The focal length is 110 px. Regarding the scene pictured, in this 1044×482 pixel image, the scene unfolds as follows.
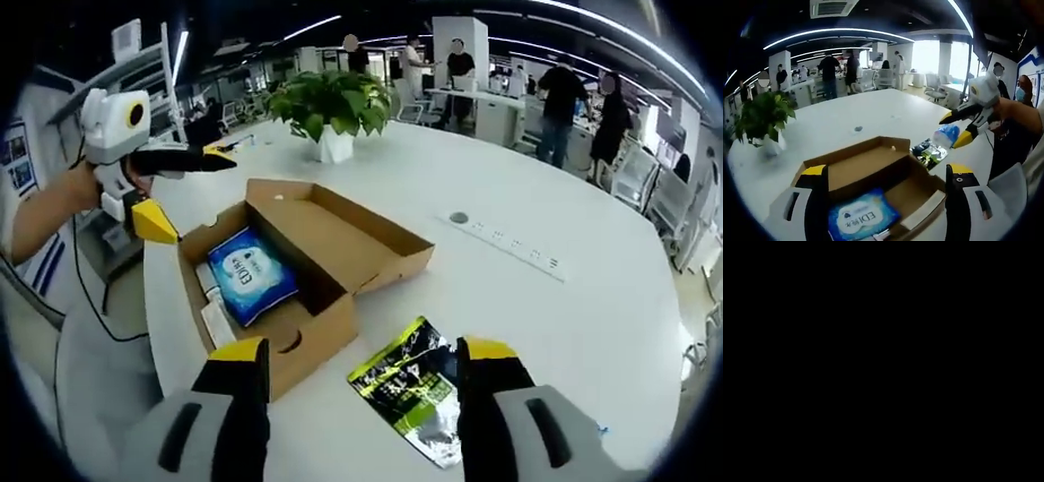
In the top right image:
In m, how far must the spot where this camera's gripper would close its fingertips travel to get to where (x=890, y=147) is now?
0.224

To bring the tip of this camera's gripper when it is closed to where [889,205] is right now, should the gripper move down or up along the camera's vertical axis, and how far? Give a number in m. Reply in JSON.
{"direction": "down", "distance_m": 0.148}

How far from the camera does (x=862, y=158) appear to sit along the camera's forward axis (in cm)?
30.7

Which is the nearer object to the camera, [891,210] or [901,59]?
[891,210]

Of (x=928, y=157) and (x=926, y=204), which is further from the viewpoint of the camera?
(x=928, y=157)

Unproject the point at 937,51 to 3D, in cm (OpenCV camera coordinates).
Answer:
(232.8, -316.3, 372.9)

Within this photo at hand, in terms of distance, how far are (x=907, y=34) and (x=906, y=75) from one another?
2.208m

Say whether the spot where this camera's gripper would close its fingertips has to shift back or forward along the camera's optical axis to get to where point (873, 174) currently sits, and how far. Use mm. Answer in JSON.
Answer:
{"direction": "forward", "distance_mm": 88}

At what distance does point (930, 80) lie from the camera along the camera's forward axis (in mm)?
2564

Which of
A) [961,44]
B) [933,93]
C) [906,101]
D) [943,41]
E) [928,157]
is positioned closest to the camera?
[928,157]

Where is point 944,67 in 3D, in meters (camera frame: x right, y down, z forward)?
(2.554, -2.334, 3.787)

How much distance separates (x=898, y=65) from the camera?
326.4 centimetres

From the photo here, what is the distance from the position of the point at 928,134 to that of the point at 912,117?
0.581 feet

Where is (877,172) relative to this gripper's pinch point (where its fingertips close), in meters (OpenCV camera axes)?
(-0.020, 0.068, 0.092)

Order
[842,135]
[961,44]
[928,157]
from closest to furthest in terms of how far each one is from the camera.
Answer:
[928,157] < [842,135] < [961,44]

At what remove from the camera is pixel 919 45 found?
428.2 cm

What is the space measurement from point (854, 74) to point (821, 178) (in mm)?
2803

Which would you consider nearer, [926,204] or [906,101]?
[926,204]

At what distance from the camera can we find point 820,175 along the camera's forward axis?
0.068 metres

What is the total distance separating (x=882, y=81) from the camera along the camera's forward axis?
299.9cm

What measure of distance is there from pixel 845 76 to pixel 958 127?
2792 mm

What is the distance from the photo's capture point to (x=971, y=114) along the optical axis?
0.221m

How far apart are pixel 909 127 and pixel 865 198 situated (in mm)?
400

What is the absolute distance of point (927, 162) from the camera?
334 millimetres

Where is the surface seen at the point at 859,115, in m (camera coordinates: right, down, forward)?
(-0.167, -0.024, 0.625)

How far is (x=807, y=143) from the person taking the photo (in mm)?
377

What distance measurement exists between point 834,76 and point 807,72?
11.576 feet
